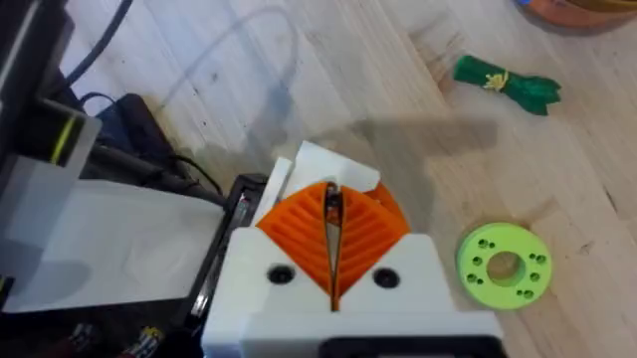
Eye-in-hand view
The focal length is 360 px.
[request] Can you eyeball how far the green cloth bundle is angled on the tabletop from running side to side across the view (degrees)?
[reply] 16 deg
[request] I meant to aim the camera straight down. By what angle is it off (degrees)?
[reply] 11 deg
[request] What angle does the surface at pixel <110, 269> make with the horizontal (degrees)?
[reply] 61 deg
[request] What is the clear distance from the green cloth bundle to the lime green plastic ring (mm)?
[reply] 110 mm
